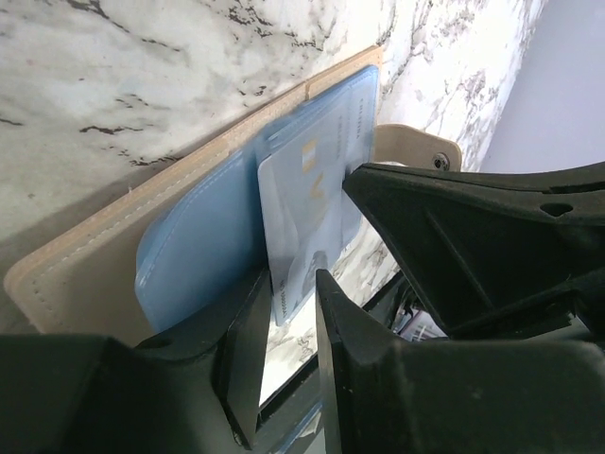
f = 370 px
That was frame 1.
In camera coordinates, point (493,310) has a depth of 14.3 centimetres.
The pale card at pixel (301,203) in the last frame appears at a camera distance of 14.1 centimetres.
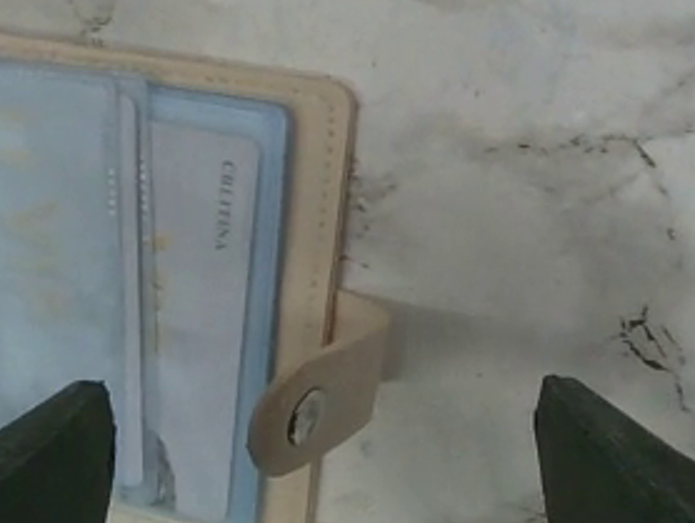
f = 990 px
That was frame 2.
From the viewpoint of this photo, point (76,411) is 12.9 centimetres away.
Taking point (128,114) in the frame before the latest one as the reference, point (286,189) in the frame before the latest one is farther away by 4.9 centimetres.
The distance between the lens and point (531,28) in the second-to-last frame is 57.0 centimetres.
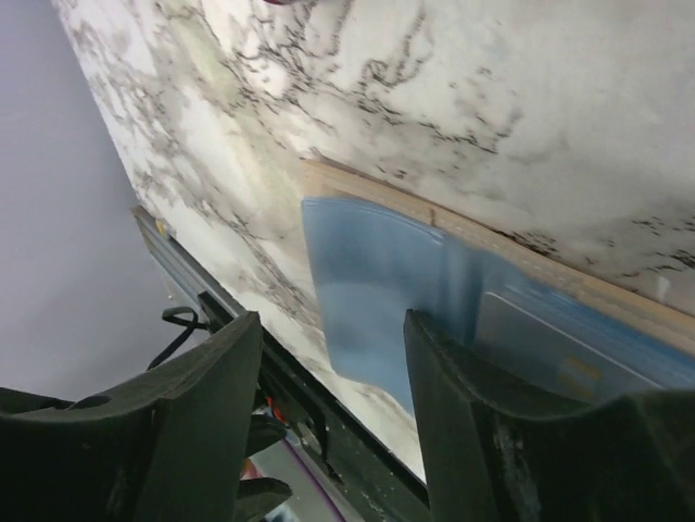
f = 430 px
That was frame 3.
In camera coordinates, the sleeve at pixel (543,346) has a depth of 10.1 centimetres.
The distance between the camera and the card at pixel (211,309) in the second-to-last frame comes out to 19.8 centimetres.
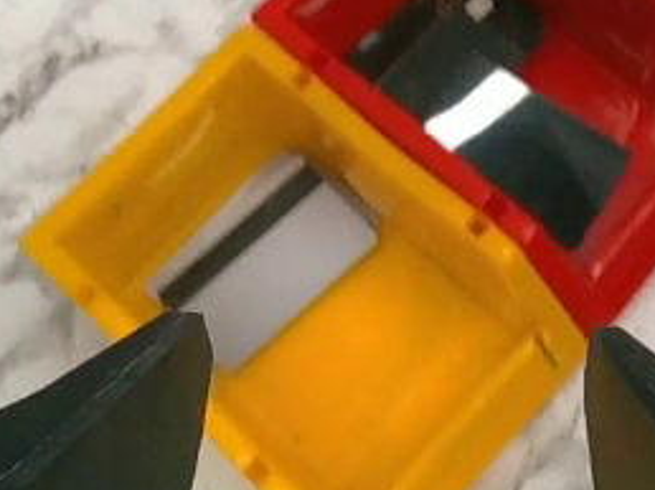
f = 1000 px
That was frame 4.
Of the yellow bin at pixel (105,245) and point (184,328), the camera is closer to point (184,328).
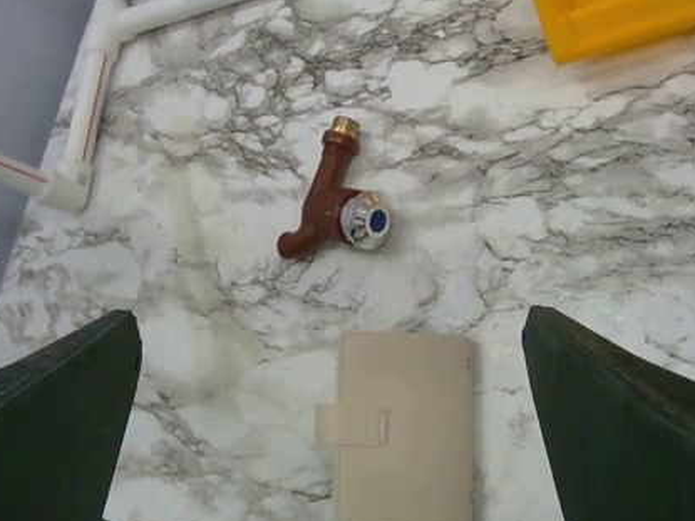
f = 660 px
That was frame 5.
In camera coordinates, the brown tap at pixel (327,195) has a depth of 44.4 centimetres.
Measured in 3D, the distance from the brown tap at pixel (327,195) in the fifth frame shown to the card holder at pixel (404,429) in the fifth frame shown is 16.5 centimetres.
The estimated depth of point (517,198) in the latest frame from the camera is 40.5 centimetres.
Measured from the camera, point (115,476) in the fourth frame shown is 11.4 centimetres away.
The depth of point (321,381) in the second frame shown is 16.2 centimetres.
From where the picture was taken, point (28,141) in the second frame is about 19.7 centimetres away.
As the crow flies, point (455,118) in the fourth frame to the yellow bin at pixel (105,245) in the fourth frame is 15.6 centimetres.
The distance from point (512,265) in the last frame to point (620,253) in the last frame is 6.3 centimetres.
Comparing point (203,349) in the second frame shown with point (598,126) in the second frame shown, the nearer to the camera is point (598,126) in the second frame shown.
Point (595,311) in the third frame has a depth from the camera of 9.3 centimetres.
